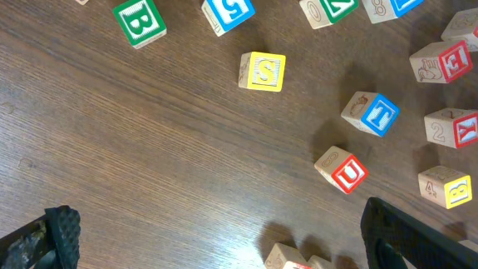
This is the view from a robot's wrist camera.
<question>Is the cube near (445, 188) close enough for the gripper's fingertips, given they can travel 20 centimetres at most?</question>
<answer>no</answer>
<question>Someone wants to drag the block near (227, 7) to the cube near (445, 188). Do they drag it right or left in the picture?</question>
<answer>right</answer>
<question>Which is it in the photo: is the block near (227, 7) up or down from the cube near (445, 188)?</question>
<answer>up</answer>
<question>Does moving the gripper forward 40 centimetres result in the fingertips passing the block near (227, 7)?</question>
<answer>yes</answer>
